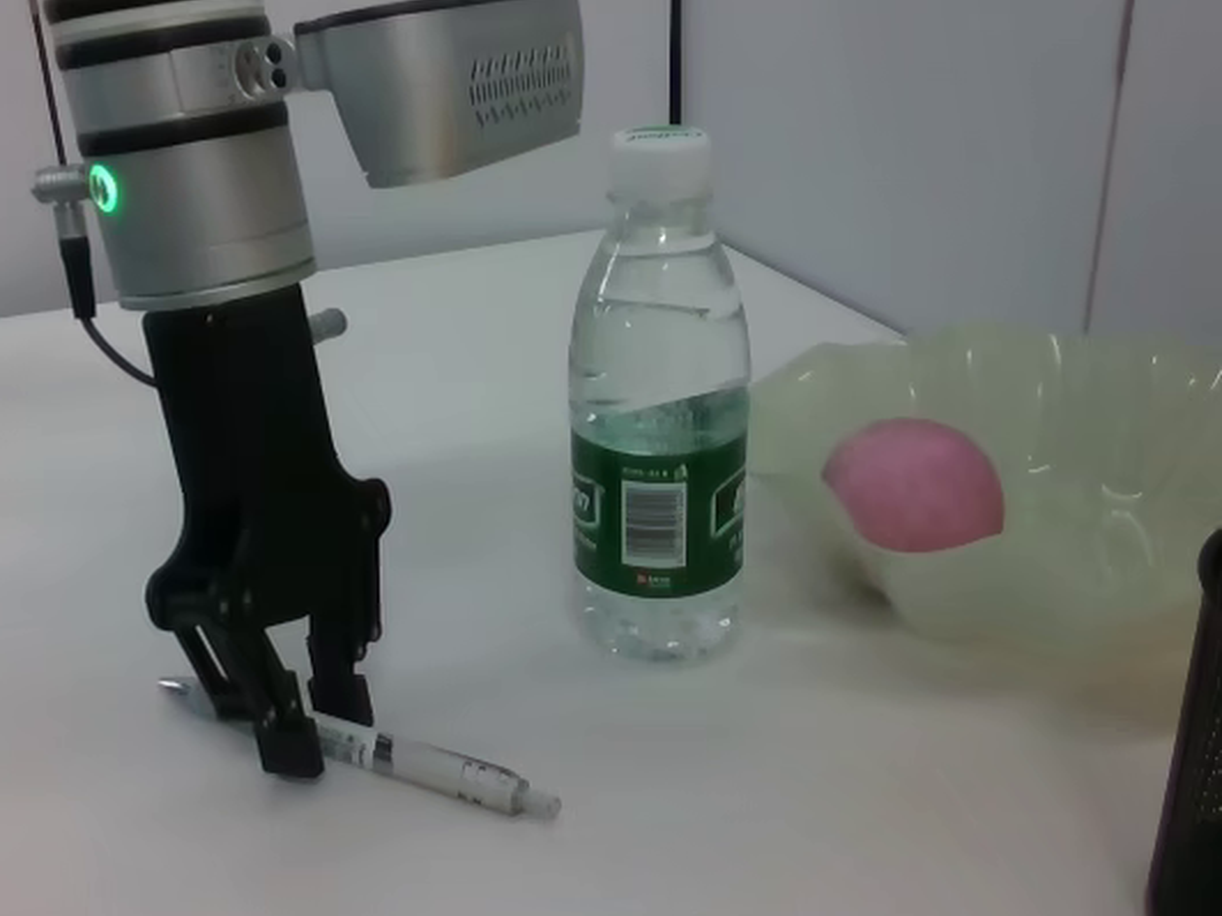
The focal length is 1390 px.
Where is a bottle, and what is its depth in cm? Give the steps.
Pixel: (657, 420)
Opposite edges: (659, 127), (659, 659)
Apparent span = 659 − 127 = 532 px
Physical span ≈ 18.2 cm
Depth = focal length × physical span / apparent span = 1390 × 18.2 / 532 = 47.6 cm
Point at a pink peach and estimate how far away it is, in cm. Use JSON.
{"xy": [917, 482], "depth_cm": 49.4}
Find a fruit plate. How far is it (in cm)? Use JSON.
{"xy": [1108, 443], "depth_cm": 57.9}
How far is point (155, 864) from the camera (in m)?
0.407
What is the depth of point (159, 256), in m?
0.370
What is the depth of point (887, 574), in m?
0.471
